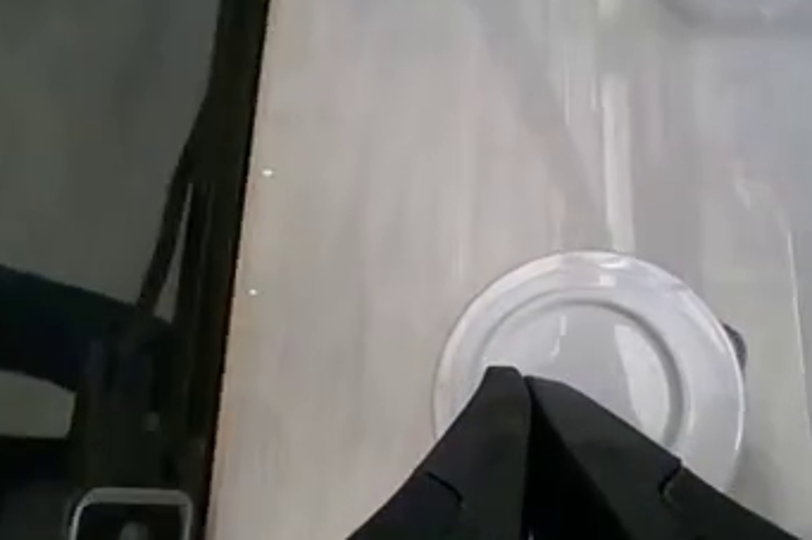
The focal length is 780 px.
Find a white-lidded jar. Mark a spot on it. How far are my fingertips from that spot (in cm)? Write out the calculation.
Where the fingertips would meet: at (530, 404), depth ≈ 10.9 cm
White-lidded jar: at (596, 355), depth ≈ 19.8 cm
Ahead = object depth - fingertip depth = 19.8 - 10.9 = 8.9 cm
Right of the fingertips ≈ 2.6 cm
Down from the fingertips ≈ 0.3 cm
Total distance = sqrt(ahead^2 + right^2 + down^2) = sqrt(8.9^2 + 2.6^2 + 0.3^2) = 9.3 cm
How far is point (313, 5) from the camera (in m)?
0.249
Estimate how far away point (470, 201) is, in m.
0.218
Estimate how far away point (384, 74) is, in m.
0.235
